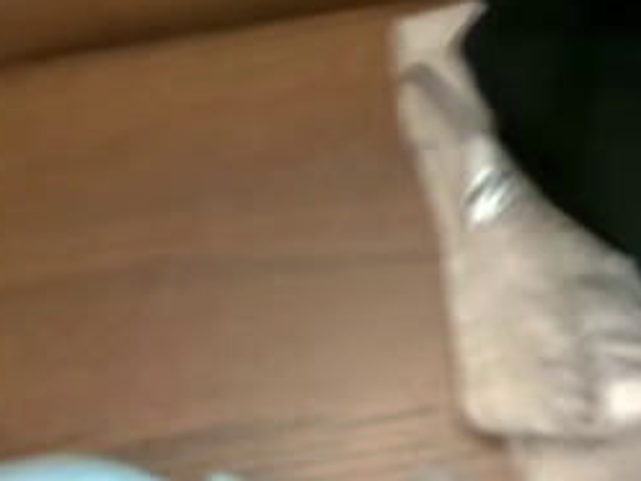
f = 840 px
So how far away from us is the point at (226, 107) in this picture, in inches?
Roughly 21.0 inches.

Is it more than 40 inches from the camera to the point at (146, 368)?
no

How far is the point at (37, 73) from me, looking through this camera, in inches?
Around 22.2 inches.

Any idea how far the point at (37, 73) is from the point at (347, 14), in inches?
Around 8.4 inches, point to point.

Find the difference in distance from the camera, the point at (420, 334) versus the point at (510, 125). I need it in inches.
Roughly 4.0 inches.

